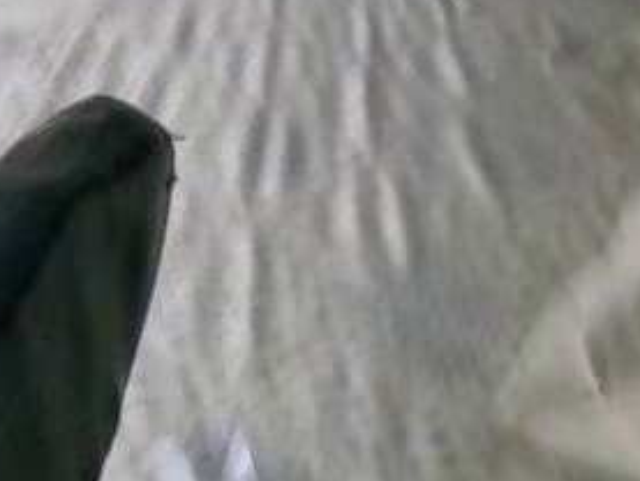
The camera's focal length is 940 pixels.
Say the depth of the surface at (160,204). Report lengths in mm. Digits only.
101
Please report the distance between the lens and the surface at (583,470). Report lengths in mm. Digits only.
387
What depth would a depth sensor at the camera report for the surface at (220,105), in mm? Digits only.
632
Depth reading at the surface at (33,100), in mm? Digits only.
638
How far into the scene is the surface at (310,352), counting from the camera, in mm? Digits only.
443
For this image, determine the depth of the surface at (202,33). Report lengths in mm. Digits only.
724
